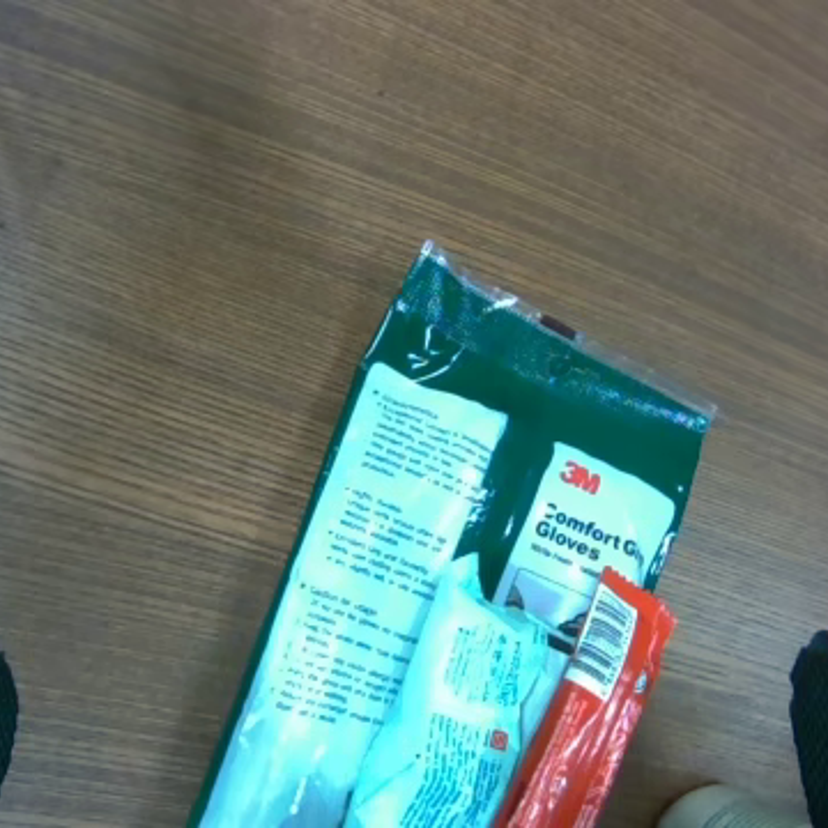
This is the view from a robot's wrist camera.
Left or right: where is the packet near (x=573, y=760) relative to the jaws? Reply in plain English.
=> Compared with the jaws, the packet near (x=573, y=760) is off to the right.
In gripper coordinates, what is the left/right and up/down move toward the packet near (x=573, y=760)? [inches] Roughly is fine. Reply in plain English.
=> To center the packet near (x=573, y=760) on the tool axis, the gripper moves 2 in to the right and 4 in down.
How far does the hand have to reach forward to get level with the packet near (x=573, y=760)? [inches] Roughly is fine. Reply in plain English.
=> The axial distance from the jaws to the packet near (x=573, y=760) is 3 in.
